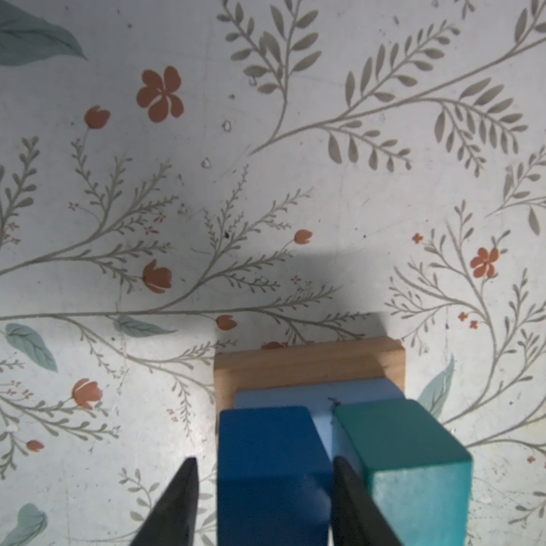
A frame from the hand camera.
**If the camera moved only as far as the dark blue block @ (x=270, y=478) is away, would it still fall short of the light blue block @ (x=281, y=395)?**
Yes.

**For a narrow frame that holds only half the photo, left or right, which half should go in so the teal block @ (x=401, y=467) is included?**
Right.

**If this photo were flipped vertically, which side of the teal block @ (x=401, y=467) would the light blue block @ (x=281, y=395) appear on, left or right?**
Left.

**Pulled directly away from the camera, would the light blue block @ (x=281, y=395) lead the way ahead of the dark blue block @ (x=270, y=478)?**
Yes.

